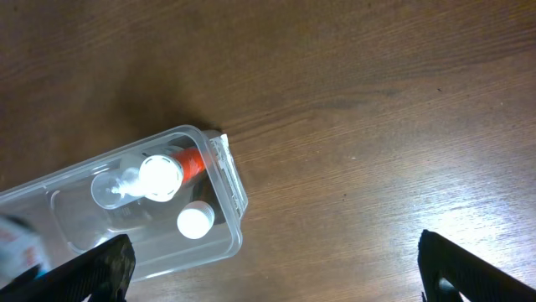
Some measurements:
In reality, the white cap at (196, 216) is 3 centimeters wide.
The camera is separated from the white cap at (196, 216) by 24 centimeters.
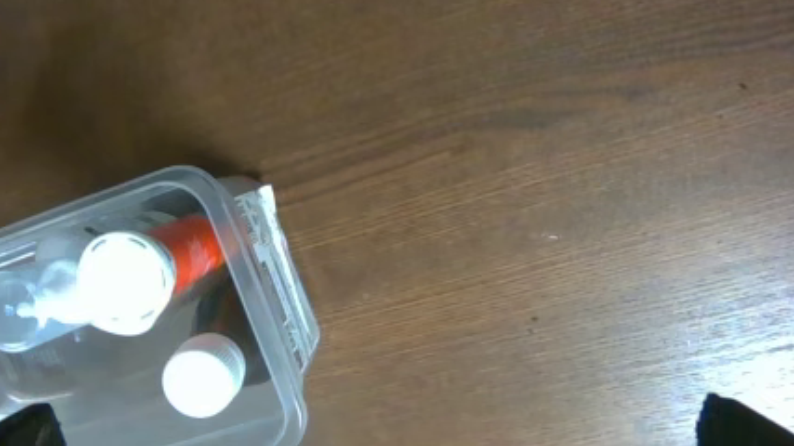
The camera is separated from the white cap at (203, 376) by 24 centimeters.
